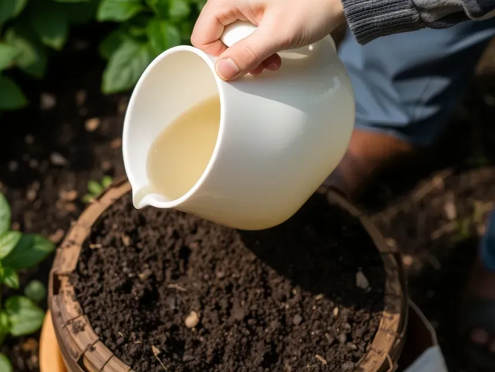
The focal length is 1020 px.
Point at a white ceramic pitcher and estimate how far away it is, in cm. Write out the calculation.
Pixel: (250, 132)
Opposite edges: (122, 146), (354, 117)
Apparent size = √((354 − 122)² + (146 − 117)²) = 234 px
Actual size ≈ 16.3 cm
Distance = focal length × actual size ÷ apparent size = 1020 × 16.3 ÷ 234 = 71.1 cm
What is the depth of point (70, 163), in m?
1.143
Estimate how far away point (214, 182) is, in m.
0.687
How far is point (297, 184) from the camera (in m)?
0.716
